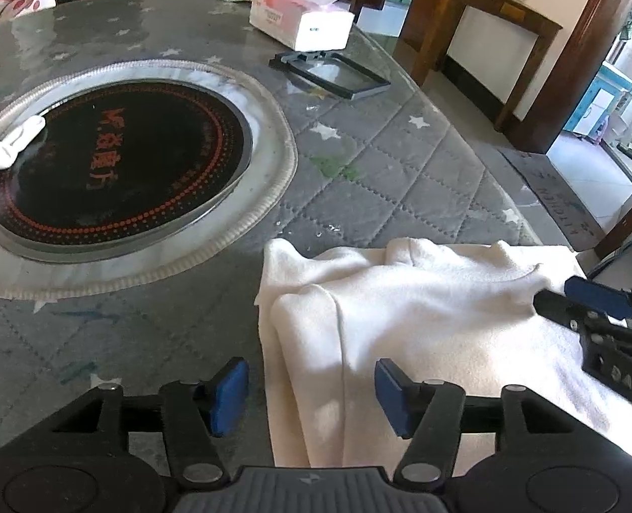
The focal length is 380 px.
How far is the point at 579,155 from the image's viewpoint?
216.2 cm

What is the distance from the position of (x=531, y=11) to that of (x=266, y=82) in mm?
1703

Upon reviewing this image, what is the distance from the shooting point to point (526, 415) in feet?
0.255

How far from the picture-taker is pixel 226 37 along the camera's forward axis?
0.423 m

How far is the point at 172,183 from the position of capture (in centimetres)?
24.9

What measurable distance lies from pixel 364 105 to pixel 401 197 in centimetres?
13.8

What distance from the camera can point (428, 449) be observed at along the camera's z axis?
66 millimetres

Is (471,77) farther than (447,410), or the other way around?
(471,77)

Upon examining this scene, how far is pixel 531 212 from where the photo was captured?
1517 millimetres

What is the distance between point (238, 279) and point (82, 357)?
0.322 ft

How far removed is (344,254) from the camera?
0.660 feet

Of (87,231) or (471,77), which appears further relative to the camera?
(471,77)

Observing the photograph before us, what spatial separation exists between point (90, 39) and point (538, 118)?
2.077m

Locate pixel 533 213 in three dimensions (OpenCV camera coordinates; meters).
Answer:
(1.012, -0.213, 1.521)

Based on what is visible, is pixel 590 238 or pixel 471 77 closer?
pixel 590 238

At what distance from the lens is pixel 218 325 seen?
0.189 m

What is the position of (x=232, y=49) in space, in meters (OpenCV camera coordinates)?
(-0.101, -0.255, 0.400)
